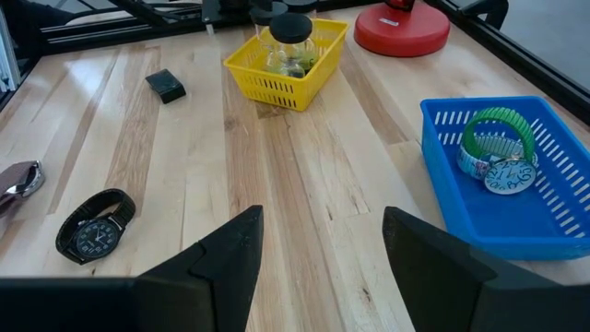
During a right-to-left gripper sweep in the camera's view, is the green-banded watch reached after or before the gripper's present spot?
before
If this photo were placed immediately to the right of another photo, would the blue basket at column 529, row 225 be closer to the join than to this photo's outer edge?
no
